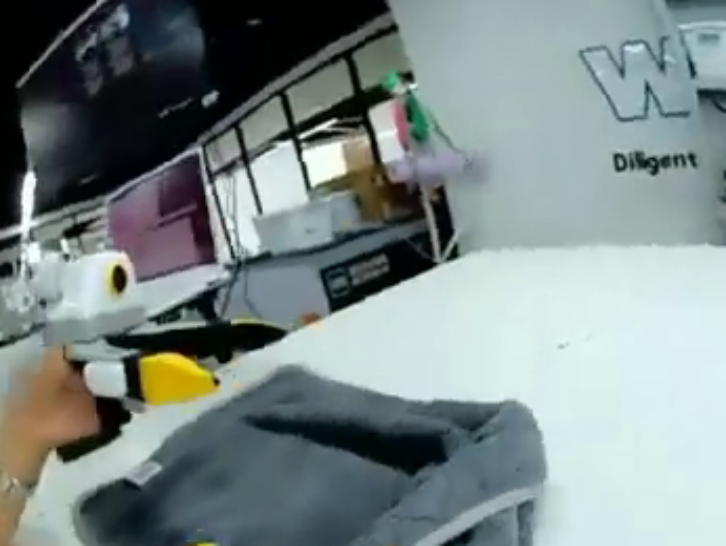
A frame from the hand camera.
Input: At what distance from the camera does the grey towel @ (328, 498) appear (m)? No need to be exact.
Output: 0.29 metres.
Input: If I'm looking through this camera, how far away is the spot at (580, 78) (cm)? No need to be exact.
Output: 222 centimetres.
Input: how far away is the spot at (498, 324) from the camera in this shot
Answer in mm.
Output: 597 millimetres.
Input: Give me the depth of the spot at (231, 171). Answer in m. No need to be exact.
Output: 5.74 metres.
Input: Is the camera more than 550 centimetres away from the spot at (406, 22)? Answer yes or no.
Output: No.
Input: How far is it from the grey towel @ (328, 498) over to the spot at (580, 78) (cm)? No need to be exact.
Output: 270 centimetres.
